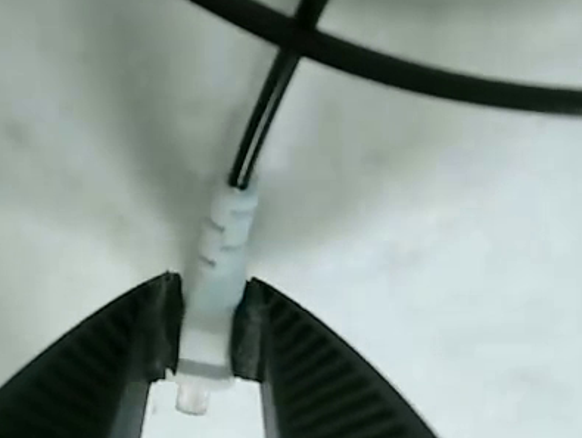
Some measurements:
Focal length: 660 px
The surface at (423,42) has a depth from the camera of 3.5 in.
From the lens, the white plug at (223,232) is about 4.5 in away.
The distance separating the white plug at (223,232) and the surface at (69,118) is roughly 1.3 in.
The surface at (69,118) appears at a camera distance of 4.3 in.
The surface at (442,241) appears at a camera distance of 4.4 in.
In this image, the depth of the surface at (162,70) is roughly 3.9 in.
